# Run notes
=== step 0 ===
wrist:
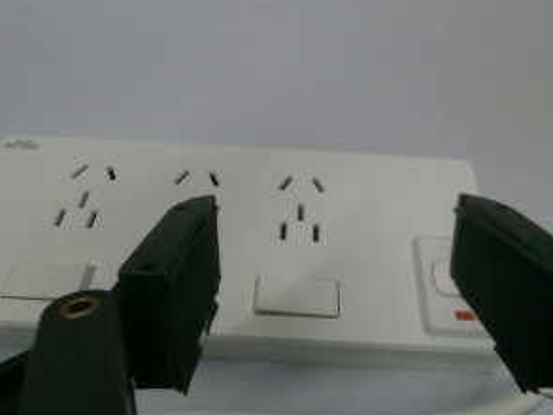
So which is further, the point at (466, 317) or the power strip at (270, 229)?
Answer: power strip at (270, 229)
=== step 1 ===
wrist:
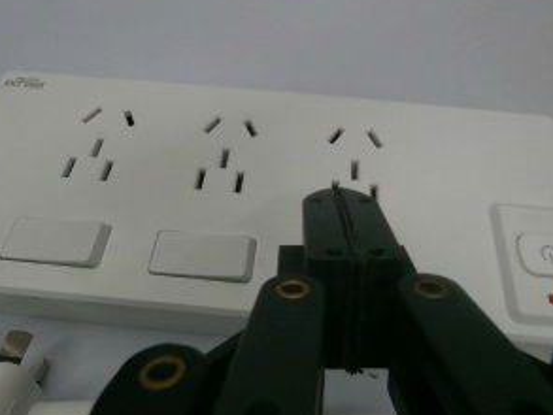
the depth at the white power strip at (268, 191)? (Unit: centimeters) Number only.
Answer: 13.3
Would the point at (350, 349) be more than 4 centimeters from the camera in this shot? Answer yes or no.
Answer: Yes
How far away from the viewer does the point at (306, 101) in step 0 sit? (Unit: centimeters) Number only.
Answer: 24.1
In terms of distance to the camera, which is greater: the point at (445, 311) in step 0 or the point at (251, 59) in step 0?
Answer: point at (251, 59) in step 0
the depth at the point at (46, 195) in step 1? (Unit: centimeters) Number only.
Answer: 13.1
